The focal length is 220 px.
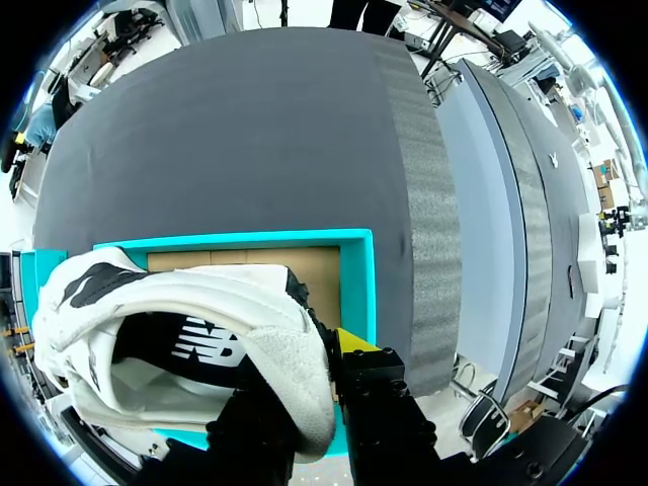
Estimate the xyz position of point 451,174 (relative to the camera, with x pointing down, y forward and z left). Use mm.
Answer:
(-158, 378, -275)

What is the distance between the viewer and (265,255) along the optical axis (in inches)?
12.69

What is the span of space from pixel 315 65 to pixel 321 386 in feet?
1.833

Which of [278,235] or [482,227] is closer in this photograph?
[278,235]

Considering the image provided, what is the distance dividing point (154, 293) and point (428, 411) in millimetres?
1882

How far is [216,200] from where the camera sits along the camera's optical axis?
324mm

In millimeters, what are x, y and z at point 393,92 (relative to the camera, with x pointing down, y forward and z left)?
(-358, 376, -163)

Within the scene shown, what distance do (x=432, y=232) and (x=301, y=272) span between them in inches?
9.88

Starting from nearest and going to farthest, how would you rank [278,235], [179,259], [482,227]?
[278,235], [179,259], [482,227]

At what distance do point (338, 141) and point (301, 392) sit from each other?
380 mm

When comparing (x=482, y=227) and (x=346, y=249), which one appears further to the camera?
(x=482, y=227)

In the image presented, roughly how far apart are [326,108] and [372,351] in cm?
41.6

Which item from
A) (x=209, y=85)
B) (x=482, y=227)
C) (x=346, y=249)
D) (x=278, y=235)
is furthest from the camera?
(x=482, y=227)

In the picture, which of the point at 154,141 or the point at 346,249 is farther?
the point at 154,141

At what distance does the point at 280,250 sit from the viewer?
0.325m

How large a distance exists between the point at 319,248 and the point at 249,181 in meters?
0.162

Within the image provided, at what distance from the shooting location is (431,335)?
35.2cm

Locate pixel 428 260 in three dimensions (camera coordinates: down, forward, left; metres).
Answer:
(0.023, 0.359, -0.196)

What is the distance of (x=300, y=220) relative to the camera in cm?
33.6

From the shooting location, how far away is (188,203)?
1.045 ft

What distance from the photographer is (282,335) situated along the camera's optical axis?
66 millimetres

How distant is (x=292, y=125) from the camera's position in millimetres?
345

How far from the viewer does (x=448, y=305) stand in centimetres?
36.0
